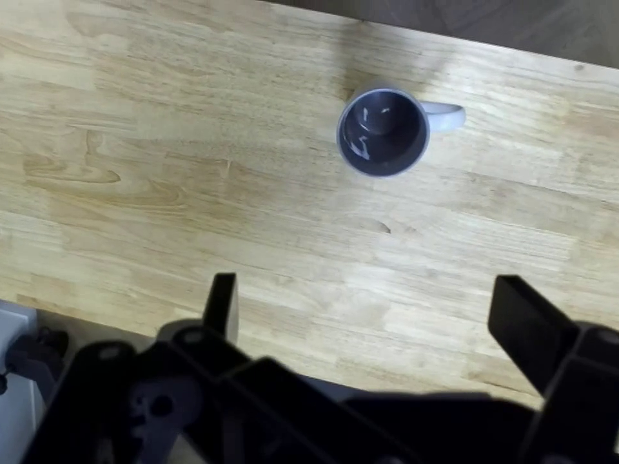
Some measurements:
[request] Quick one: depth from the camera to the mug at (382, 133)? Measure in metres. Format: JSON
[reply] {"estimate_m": 0.557}
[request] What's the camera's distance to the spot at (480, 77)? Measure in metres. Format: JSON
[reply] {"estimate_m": 0.532}
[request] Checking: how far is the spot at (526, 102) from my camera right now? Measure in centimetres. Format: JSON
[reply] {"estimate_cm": 53.9}
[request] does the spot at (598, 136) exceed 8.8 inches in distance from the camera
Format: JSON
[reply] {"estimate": true}
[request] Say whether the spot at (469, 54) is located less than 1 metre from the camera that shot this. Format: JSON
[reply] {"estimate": true}
